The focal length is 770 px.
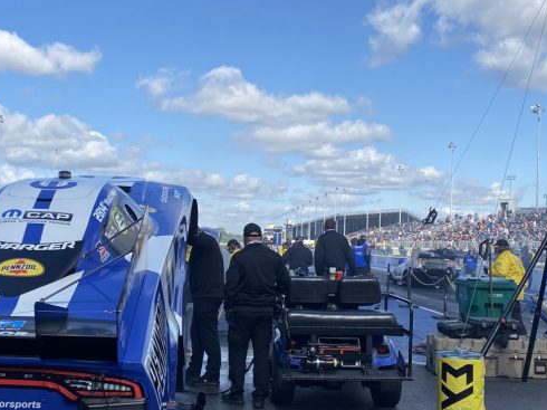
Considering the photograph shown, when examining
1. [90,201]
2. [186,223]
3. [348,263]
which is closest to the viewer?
[90,201]

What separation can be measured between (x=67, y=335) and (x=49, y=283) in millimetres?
972

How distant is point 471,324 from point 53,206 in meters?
7.65

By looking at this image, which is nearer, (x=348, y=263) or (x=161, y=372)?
(x=161, y=372)

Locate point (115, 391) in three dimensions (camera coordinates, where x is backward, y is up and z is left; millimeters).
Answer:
(-3764, -933, 789)

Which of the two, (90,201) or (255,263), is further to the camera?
(255,263)

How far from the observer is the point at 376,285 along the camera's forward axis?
850 cm

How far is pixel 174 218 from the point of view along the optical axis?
769cm

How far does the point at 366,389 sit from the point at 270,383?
5.07 feet

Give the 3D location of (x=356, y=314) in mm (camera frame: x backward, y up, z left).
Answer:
(-8020, -1134, -849)

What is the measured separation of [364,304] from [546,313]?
570cm

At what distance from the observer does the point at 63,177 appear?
630 centimetres

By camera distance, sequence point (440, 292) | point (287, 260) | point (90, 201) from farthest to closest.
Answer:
point (440, 292) > point (287, 260) > point (90, 201)

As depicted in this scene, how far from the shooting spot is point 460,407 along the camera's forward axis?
7.08 metres

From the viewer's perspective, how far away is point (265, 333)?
8.03 m

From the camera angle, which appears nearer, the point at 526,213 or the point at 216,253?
the point at 216,253

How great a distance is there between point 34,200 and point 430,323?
13182 millimetres

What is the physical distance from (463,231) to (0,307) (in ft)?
179

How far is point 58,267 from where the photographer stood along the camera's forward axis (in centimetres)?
460

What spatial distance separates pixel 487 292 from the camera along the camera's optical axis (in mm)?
12004

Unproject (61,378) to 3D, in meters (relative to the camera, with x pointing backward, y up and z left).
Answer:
(-3.72, -0.86, 1.05)

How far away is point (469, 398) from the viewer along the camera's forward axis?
7067 millimetres

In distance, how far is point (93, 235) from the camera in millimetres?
4882
